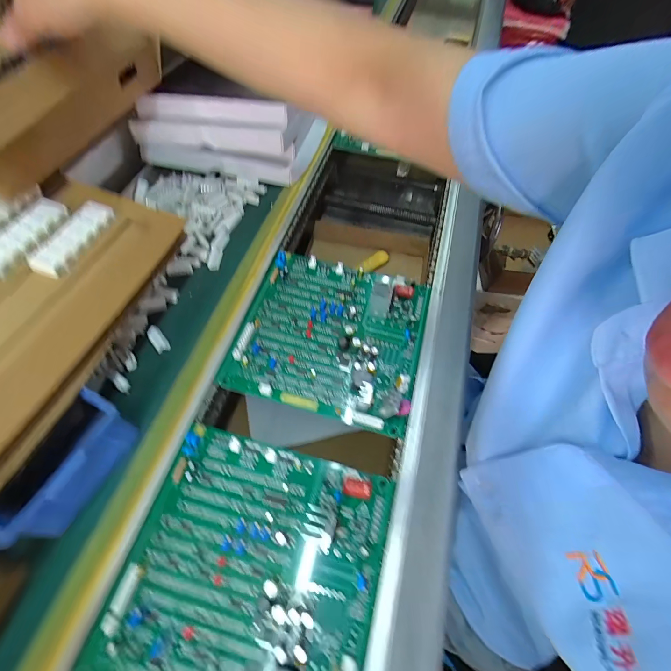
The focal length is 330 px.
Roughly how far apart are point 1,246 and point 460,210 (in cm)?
46.6

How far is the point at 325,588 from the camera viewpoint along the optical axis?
0.816ft

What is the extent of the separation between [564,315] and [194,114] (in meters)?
0.46

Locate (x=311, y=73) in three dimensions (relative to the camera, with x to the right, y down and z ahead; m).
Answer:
(-0.016, -0.179, 0.226)

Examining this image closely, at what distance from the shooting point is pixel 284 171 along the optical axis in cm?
42.9

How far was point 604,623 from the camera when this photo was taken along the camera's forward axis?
17.3 centimetres

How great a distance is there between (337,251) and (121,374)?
1.217ft

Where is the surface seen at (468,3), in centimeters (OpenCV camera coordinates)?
(52.9, -131.9, 131.8)

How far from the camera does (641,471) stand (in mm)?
160

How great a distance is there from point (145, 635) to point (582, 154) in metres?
0.42

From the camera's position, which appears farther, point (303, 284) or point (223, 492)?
point (303, 284)

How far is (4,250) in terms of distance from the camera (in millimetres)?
288

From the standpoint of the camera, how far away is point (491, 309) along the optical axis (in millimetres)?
755

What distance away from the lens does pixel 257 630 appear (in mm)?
235

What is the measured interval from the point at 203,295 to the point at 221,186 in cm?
18.1

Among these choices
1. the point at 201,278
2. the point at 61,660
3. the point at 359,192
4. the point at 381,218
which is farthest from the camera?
the point at 359,192

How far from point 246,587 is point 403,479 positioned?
14.5 cm

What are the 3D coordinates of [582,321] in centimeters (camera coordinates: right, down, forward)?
(14.5, -0.8, 19.4)

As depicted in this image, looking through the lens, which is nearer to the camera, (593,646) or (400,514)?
(593,646)

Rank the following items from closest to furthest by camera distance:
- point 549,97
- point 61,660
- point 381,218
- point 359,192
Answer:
1. point 549,97
2. point 61,660
3. point 381,218
4. point 359,192

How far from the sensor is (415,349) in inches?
13.64

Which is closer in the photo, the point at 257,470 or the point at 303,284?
the point at 257,470

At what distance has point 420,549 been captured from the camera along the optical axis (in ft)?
0.83
